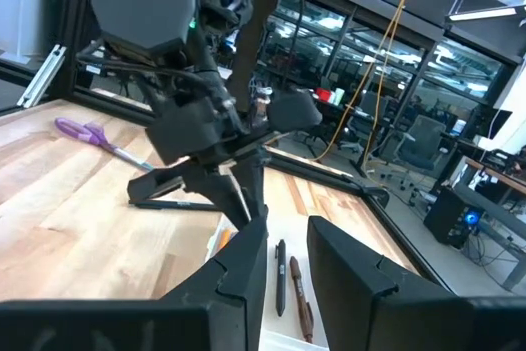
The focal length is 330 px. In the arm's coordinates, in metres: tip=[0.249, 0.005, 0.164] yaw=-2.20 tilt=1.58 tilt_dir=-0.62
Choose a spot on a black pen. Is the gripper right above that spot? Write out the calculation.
Black pen: pixel (279, 255)
Spot straight below the gripper: below the image
Offset right in the image: about 0.070 m
Offset up in the image: about 0.280 m
Image right, in the arm's axes = (cos(yaw), sin(yaw)) = (cos(-2.20), sin(-2.20)) = (-0.589, -0.808)
Image up, in the arm's axes = (-sin(yaw), cos(yaw)) = (0.808, -0.589)
Move = offset right * image right + offset up * image up = 0.070 * (-0.589, -0.808) + 0.280 * (0.808, -0.589) = (0.185, -0.221) m
Goal = tip + move = (0.249, 0.005) + (0.185, -0.221) = (0.434, -0.216) m
Distance to move = sqrt(0.185^2 + (-0.221)^2) = 0.288 m
Lined up (within 0.02 m)? 0.288 >= 0.02, so no
